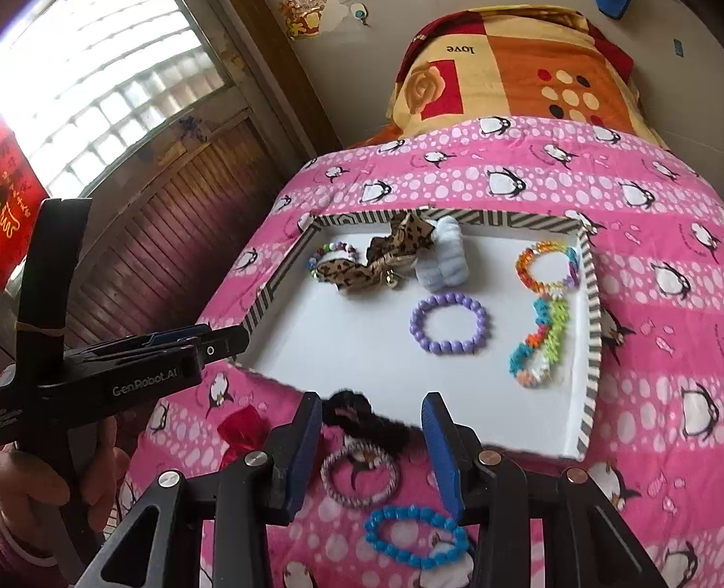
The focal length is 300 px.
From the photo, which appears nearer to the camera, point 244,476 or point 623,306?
point 244,476

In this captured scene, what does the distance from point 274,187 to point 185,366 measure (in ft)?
2.27

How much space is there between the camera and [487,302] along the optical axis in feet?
0.84

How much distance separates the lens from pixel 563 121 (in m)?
0.34

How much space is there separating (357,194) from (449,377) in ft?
1.09

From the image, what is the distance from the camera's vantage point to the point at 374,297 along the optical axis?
0.31 m

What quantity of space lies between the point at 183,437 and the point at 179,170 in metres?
0.48

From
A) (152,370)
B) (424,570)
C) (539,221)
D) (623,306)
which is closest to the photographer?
(152,370)

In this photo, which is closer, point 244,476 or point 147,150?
point 244,476

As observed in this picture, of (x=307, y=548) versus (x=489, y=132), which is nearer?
(x=307, y=548)

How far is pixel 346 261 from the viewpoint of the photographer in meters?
0.31

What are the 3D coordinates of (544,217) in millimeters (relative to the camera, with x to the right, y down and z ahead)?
(180, -81, 254)

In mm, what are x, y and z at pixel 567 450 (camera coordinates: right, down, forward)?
(140, 102, 148)

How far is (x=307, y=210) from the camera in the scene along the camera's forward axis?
47.2 cm

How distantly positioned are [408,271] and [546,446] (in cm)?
21.3

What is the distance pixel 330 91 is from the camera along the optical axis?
716mm

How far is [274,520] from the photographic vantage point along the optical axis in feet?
0.19

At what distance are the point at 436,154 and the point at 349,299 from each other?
294 millimetres

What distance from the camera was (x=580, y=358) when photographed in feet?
0.61

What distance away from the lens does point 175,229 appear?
1.604ft

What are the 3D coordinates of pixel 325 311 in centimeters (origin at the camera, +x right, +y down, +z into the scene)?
(-4.0, 1.9, 32.2)

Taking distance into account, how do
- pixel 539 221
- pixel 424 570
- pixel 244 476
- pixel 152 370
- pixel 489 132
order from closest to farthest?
pixel 244 476 → pixel 152 370 → pixel 424 570 → pixel 539 221 → pixel 489 132

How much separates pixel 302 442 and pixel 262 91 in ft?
2.71
